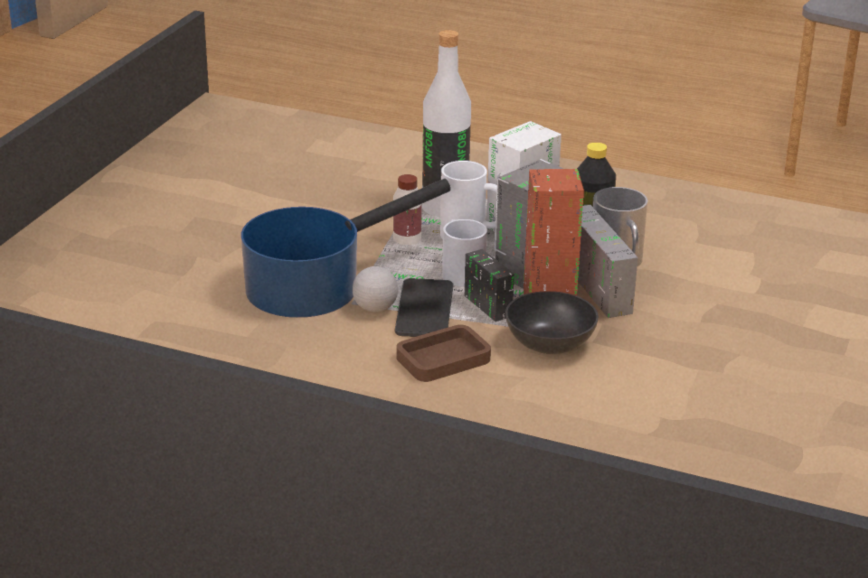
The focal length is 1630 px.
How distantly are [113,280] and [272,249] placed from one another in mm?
243

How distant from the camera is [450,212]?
253.5cm

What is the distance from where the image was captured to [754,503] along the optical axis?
1620mm

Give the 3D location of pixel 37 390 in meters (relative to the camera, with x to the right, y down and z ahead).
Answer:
(-0.471, 0.121, 1.935)

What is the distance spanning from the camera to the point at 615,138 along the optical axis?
4446 mm

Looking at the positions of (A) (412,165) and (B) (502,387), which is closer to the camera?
(B) (502,387)

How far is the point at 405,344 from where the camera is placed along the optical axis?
2.27 m

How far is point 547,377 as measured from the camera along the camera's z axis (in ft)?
7.34

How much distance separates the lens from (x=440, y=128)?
256.1 cm

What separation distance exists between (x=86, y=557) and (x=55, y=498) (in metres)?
0.09

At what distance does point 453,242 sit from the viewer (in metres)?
2.41

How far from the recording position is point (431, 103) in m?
2.55

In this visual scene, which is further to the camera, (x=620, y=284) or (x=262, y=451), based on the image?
(x=620, y=284)

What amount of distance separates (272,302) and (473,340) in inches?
11.86

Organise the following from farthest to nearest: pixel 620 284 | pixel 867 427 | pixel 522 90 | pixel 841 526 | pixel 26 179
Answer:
pixel 522 90 > pixel 26 179 > pixel 620 284 > pixel 867 427 > pixel 841 526

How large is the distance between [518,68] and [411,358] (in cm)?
275.3

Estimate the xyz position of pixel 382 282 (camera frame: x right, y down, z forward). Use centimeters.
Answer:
(-7.3, -1.0, 234.0)

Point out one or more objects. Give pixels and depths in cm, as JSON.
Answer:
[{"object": "pot", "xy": [307, 241], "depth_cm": 248.3}, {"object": "bottle", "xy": [409, 218], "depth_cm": 253.3}]
